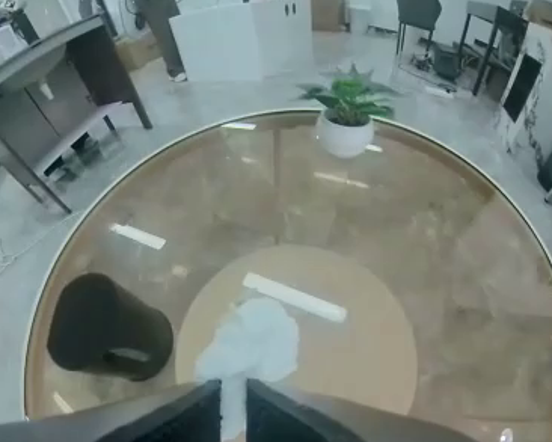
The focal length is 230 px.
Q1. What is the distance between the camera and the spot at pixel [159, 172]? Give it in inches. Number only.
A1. 11.9

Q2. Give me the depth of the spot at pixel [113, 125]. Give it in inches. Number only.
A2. 54.7

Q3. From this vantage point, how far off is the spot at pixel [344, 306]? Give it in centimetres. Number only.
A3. 40.8

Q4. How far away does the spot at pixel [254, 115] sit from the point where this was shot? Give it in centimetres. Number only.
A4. 33.4

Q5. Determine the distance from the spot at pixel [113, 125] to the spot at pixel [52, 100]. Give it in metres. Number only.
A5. 0.489

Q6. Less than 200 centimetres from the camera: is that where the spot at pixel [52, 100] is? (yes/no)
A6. Yes.

